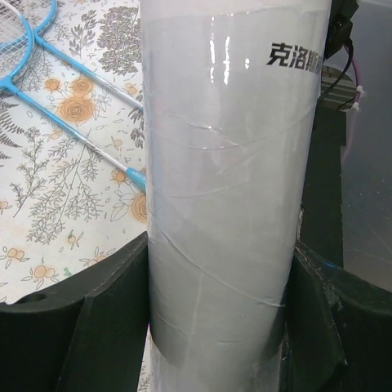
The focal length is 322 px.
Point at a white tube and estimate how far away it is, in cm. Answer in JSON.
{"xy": [227, 204], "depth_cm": 9.1}
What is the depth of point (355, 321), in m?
0.060
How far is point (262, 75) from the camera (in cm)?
8.2
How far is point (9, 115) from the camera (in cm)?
39.9
